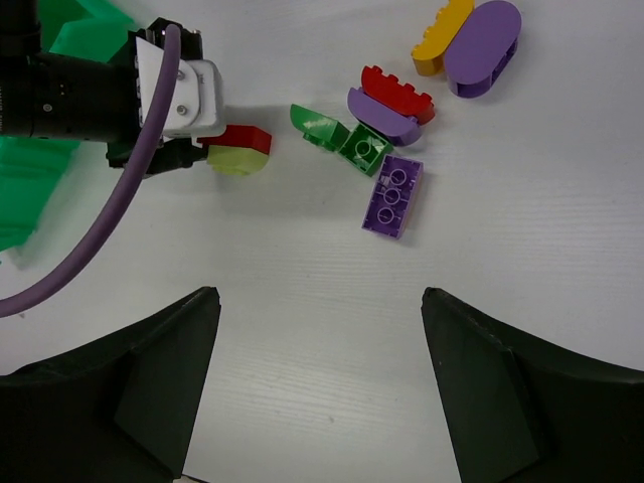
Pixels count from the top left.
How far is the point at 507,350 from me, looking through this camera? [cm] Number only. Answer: 8.4
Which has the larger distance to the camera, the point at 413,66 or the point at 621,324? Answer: point at 413,66
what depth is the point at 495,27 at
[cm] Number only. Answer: 28.2
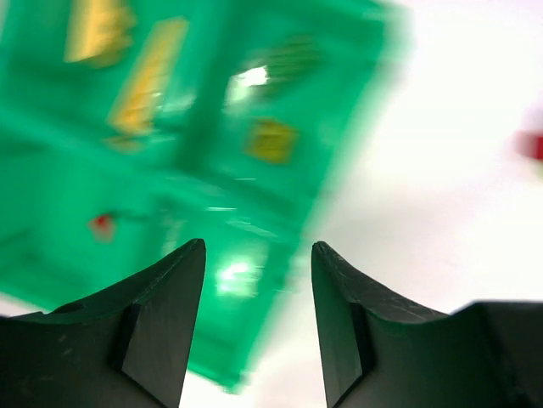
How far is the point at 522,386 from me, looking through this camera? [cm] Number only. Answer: 3.0
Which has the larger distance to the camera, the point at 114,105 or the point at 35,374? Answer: point at 114,105
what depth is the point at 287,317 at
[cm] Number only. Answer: 32.5
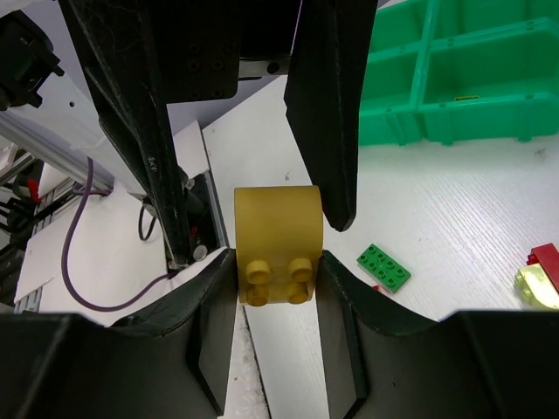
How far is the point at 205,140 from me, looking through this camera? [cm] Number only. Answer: 78.3
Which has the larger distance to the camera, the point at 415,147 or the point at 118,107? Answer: point at 415,147
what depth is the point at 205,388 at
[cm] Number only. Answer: 8.4
